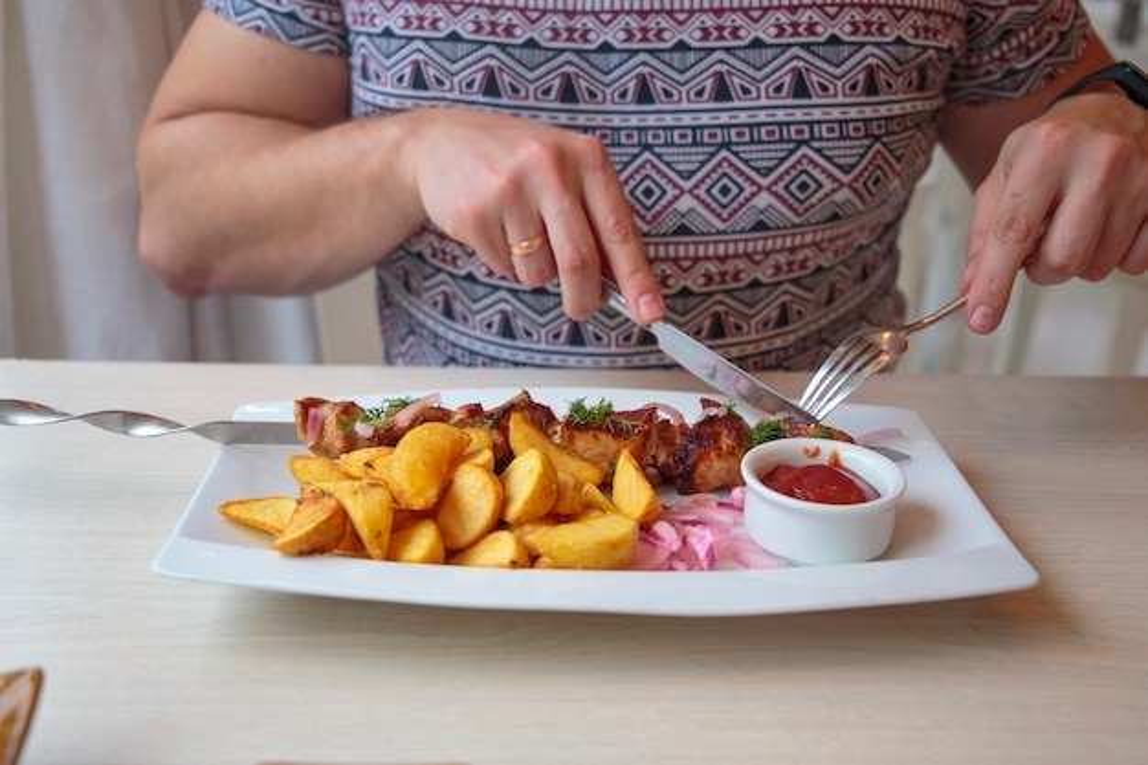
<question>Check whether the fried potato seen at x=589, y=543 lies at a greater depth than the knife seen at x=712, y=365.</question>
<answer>No.</answer>
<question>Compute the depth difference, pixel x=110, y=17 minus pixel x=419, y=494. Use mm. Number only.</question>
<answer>359</answer>
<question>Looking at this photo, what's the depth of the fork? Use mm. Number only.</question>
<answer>762</answer>
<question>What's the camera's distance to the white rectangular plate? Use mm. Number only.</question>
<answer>619</answer>
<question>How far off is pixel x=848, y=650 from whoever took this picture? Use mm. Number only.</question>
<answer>610</answer>
